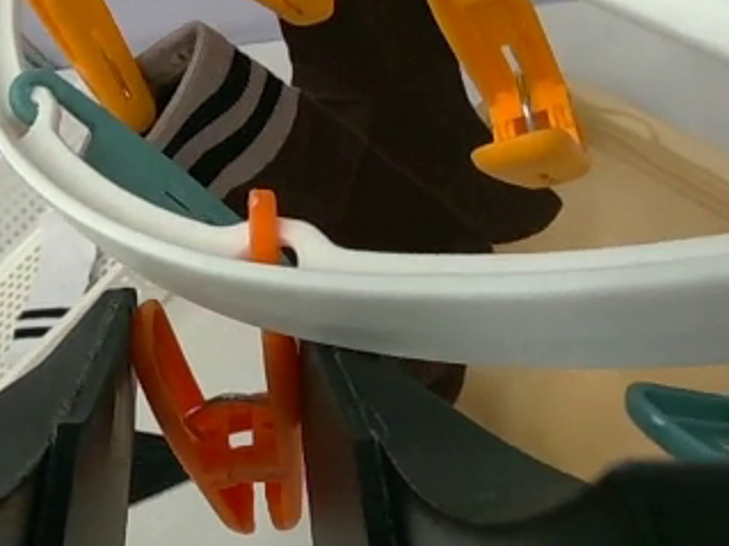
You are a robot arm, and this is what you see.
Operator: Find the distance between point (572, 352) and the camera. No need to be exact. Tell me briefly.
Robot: Looks like 12cm.
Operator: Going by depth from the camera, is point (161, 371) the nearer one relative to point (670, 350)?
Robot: No
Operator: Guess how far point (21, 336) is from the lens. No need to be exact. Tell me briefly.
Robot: Somewhere near 79cm.
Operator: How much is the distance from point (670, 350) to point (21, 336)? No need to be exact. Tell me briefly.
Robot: Around 76cm, point to point.
